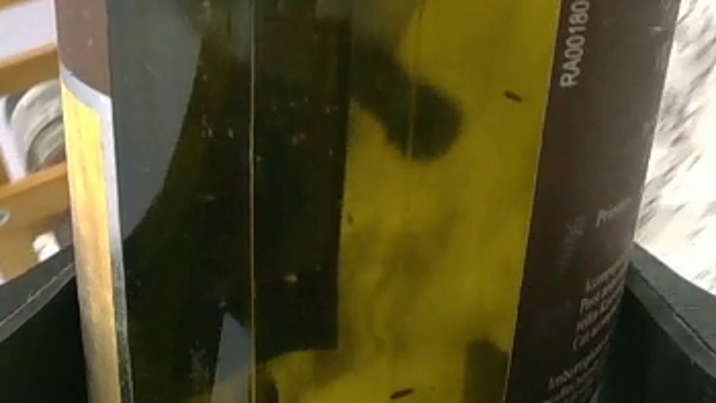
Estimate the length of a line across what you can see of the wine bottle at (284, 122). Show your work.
Actual size ≈ 6.2 cm
Edges: (66, 122), (653, 122)
Size in the image = 653 − 66 = 587 px
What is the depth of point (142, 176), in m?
0.08
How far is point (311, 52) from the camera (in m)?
0.07
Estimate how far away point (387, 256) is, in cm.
7.7
